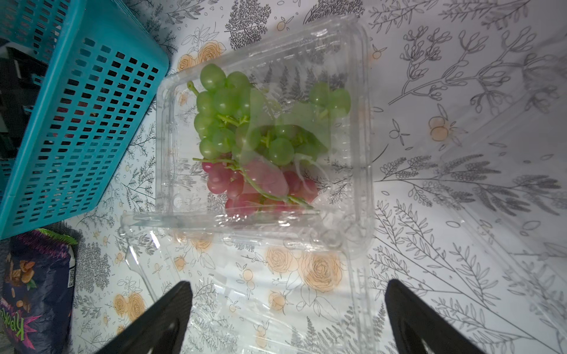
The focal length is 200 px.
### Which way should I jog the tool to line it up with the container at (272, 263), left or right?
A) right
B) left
B

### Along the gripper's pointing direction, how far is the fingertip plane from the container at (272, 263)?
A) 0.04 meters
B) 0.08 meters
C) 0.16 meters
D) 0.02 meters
B

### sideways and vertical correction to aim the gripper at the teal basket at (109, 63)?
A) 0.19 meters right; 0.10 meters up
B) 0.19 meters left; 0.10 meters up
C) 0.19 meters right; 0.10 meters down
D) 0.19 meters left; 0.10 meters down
B

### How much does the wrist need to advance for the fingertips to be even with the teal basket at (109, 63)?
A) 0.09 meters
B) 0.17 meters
B

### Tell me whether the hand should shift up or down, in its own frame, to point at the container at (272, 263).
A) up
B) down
B

